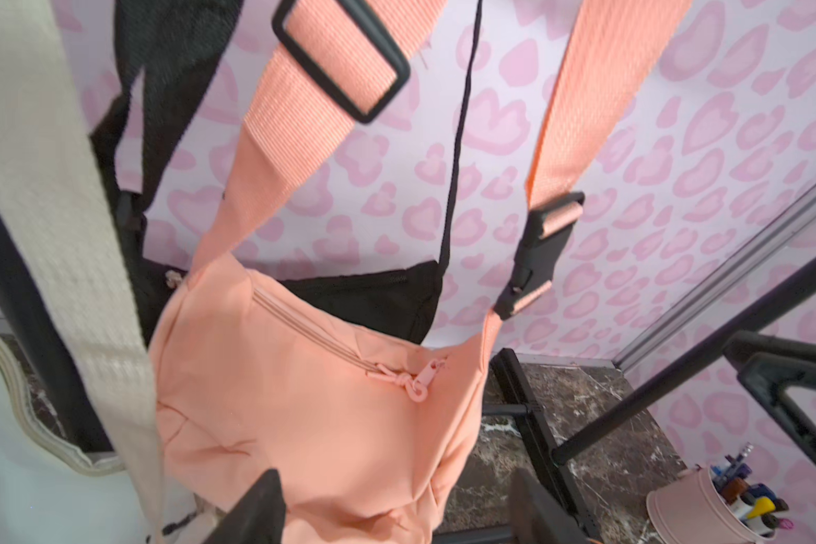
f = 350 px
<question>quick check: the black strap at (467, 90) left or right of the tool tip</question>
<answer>I'm going with right.</answer>
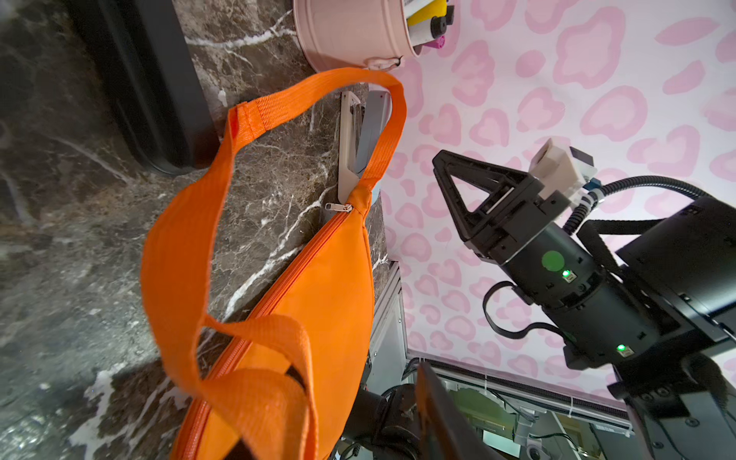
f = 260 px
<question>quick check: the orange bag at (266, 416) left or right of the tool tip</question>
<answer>I'm going with left.</answer>
